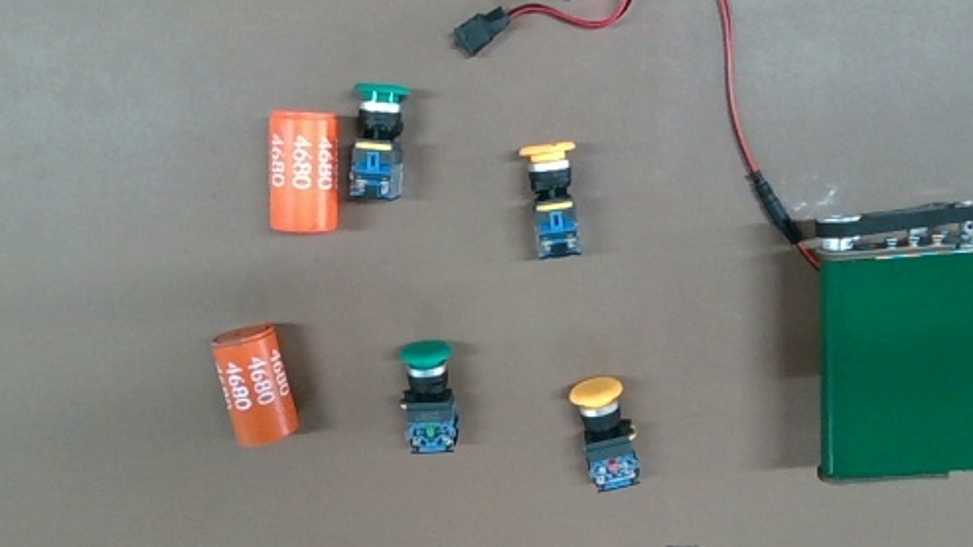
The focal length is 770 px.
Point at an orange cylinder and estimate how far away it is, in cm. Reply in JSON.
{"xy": [245, 358], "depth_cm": 54.1}
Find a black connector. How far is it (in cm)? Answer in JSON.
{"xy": [482, 28], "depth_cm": 52.1}
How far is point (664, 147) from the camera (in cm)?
54.3
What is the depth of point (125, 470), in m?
0.60
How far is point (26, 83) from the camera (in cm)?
55.0
